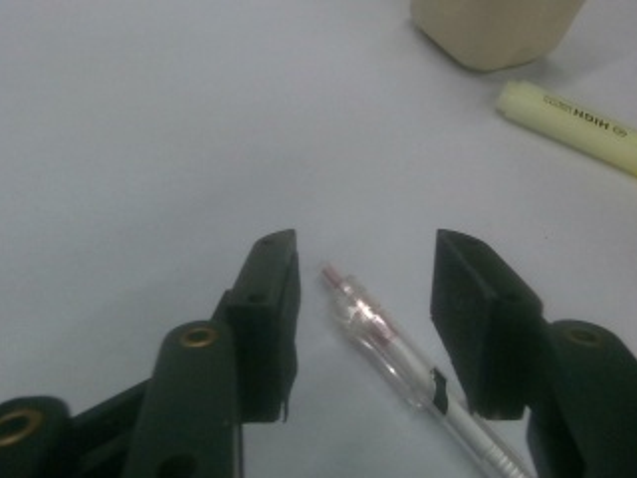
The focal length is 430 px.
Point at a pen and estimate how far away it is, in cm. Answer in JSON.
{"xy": [417, 379], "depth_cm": 15.0}
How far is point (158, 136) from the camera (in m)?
0.20
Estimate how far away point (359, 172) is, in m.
0.20
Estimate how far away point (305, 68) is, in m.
0.24
